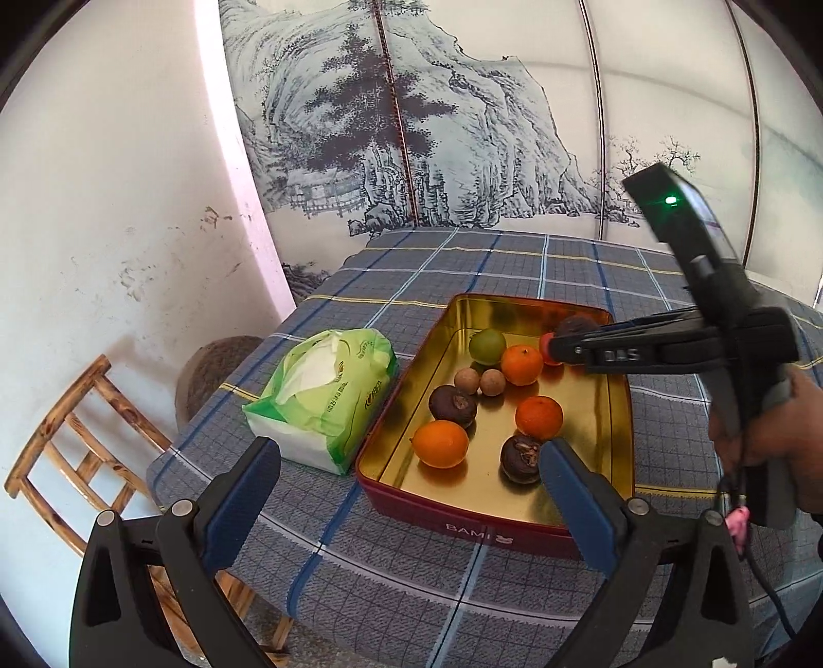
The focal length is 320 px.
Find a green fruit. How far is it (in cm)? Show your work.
Position in the image: (487, 346)
Edges: (478, 362), (495, 329)
Apparent span = √((495 − 478)² + (362 − 329)²) = 37 px
Real span ≈ 3.6 cm
Distance from the camera = focal length × real span ÷ apparent span = 320 × 3.6 ÷ 37 = 31.1 cm
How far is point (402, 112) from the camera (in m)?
0.60
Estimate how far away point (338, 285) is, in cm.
52.5
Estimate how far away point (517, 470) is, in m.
0.20
